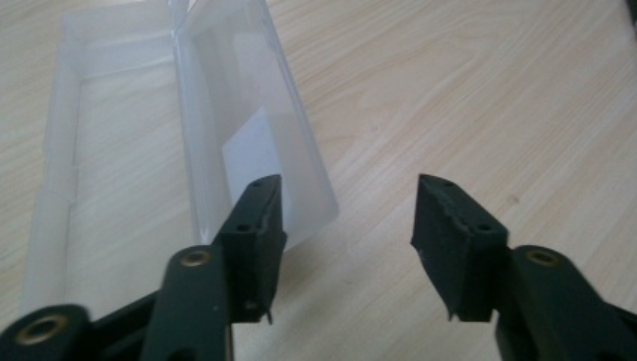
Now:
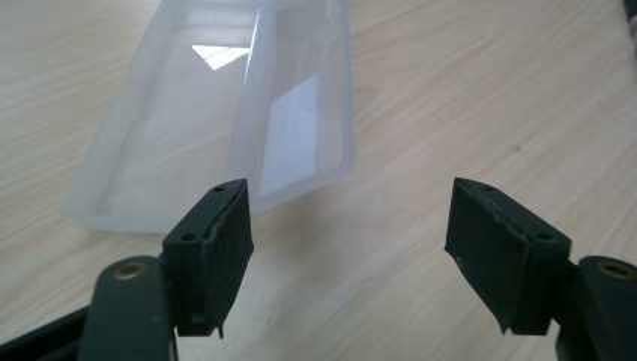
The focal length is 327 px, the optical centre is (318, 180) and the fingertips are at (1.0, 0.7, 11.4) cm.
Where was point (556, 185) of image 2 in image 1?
[563, 244]
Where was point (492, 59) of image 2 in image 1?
[482, 85]
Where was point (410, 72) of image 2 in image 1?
[390, 111]
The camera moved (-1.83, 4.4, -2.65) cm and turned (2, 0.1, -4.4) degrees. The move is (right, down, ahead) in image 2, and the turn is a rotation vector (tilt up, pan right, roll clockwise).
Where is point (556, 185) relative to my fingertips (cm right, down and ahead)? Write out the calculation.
Same point in image 1: (563, 244)
Lens distortion: small
Corrected for the turn = (563, 244) rotated by (-2, -0.1, 4.4) degrees = (558, 275)
Parallax in y = 275 - 185 = 90 px
Pixels from centre = 275 - 180 = 95 px
Depth = (focal length * move down - pixels from centre * move ahead) / parallax = (327 * 4.4 - 95 * (-2.65)) / 90 = (1438.8 - (-251.75)) / 90 = 1690.55 / 90 = 18.8 cm
Right of the camera = (x - centre x) * depth / focal length = (556 - 318) * 18.8 / 327 = 13.7 cm
Down from the camera = (y - centre y) * depth / focal length = (185 - 180) * 18.8 / 327 = 0.3 cm
Offset = (right, down, depth) - fingertips = (13.7, 0.3, 18.8) - (1.0, 0.7, 11.4) = (12.7, -0.4, 7.4) cm
Is that point where the fingertips would close? no
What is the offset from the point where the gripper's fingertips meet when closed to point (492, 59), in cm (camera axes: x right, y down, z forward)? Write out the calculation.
Same point in image 1: (482, 85)
Lens distortion: small
Corrected for the turn = (482, 85) rotated by (-2, -0.1, 4.4) degrees = (486, 110)
Parallax in y = 110 - 59 = 51 px
Pixels from centre = 110 - 180 = -70 px
Depth = (focal length * move down - pixels from centre * move ahead) / parallax = (327 * 4.4 - (-70) * (-2.65)) / 51 = (1438.8 - 185.5) / 51 = 1253.3 / 51 = 24.6 cm
Right of the camera = (x - centre x) * depth / focal length = (492 - 318) * 24.6 / 327 = 13.1 cm
Down from the camera = (y - centre y) * depth / focal length = (59 - 180) * 24.6 / 327 = -9.1 cm
Offset = (right, down, depth) - fingertips = (13.1, -9.1, 24.6) - (1.0, 0.7, 11.4) = (12.1, -9.8, 13.2) cm
Is that point where the fingertips would close? no
